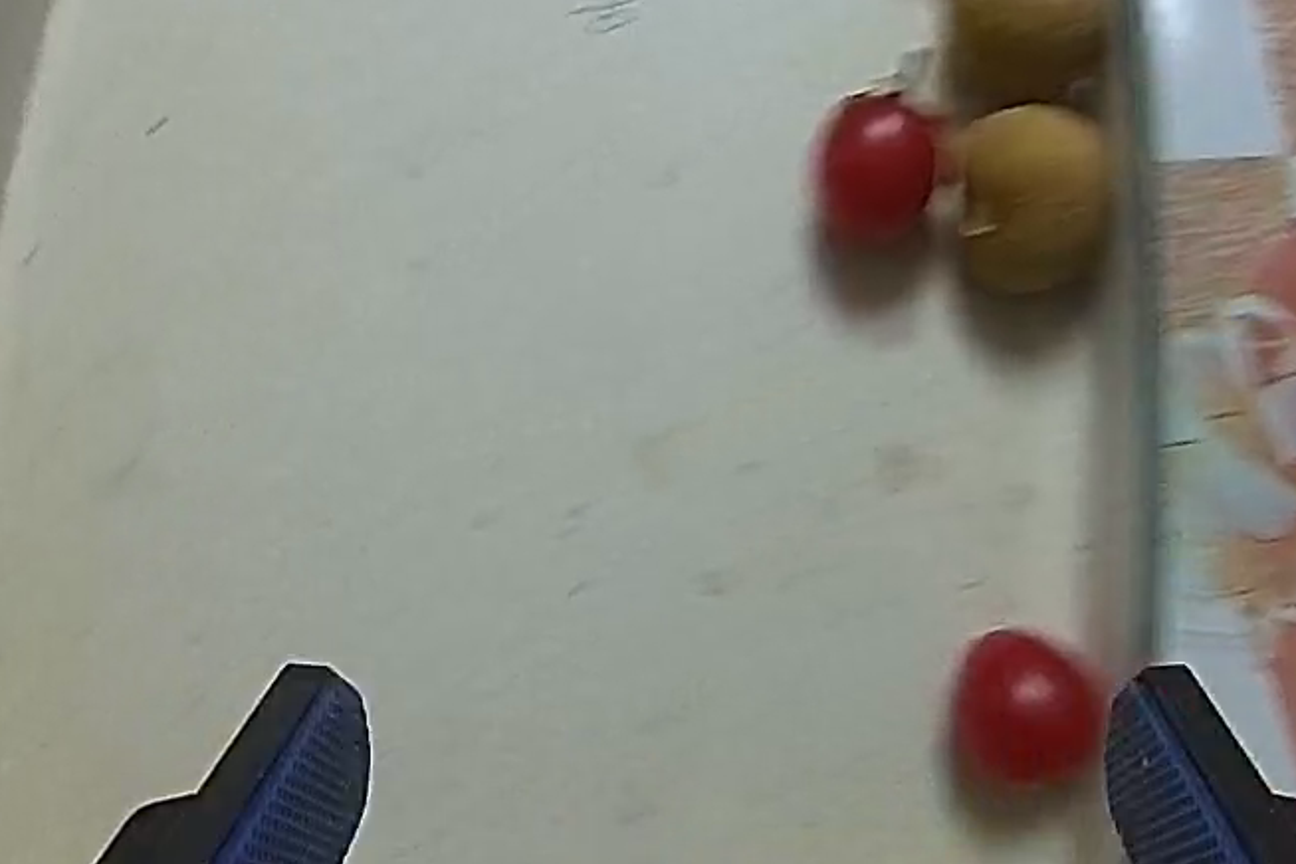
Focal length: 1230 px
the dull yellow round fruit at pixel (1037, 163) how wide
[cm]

2.3

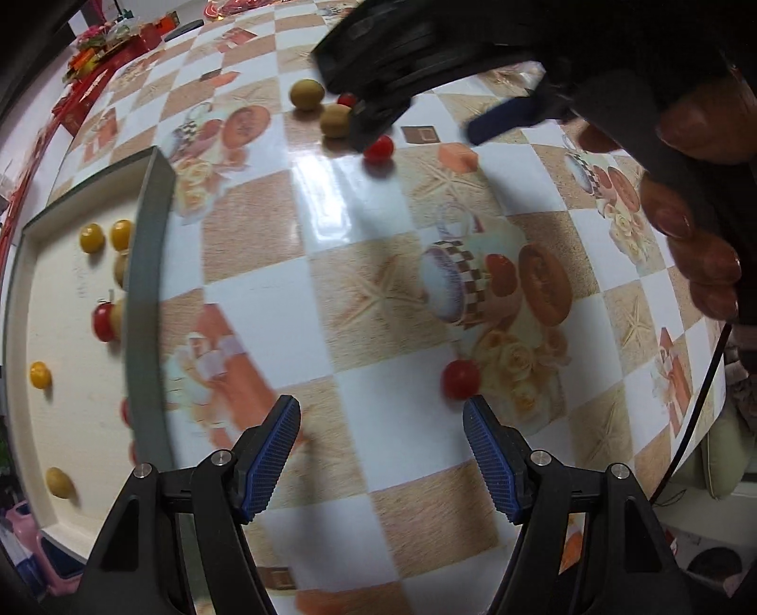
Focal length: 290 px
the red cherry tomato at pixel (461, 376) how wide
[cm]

1.9

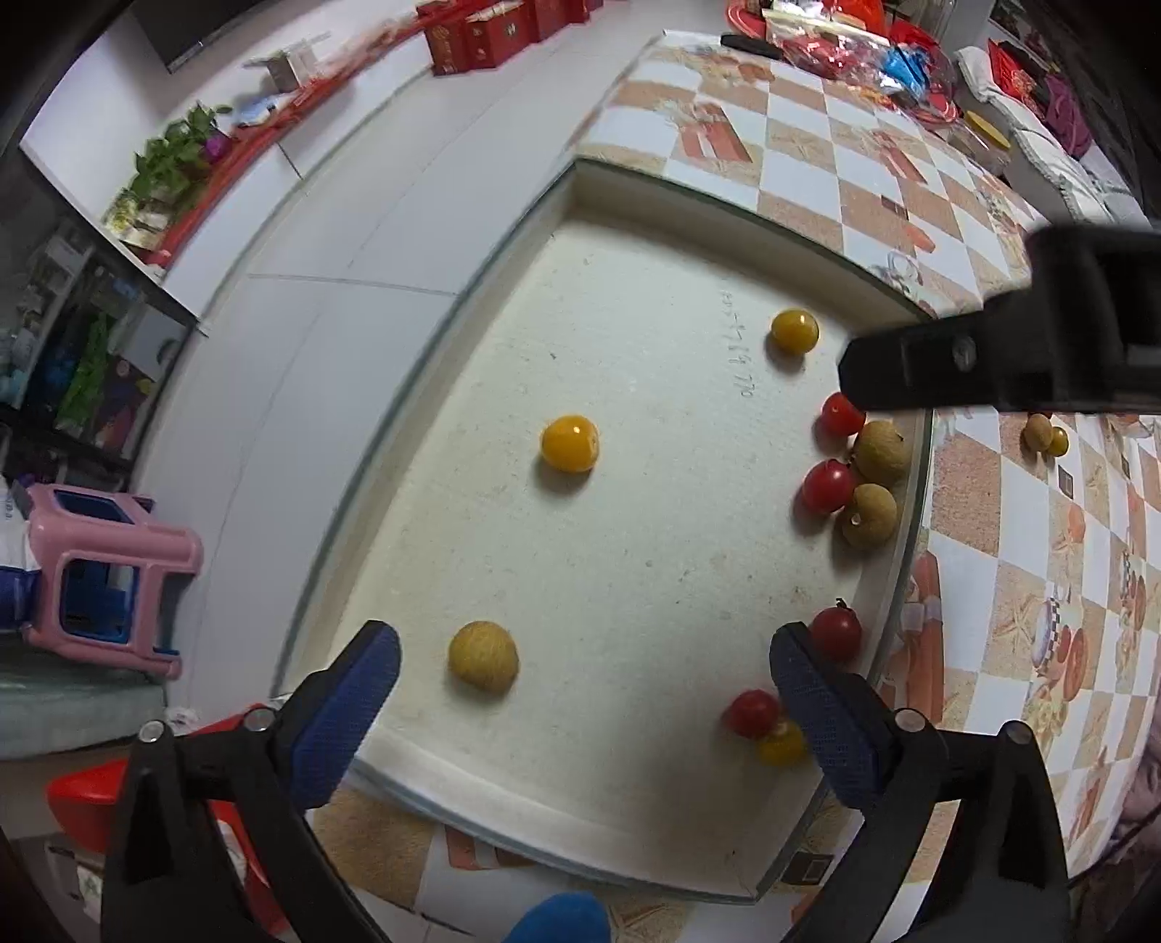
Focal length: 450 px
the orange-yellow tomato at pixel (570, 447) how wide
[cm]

2.2

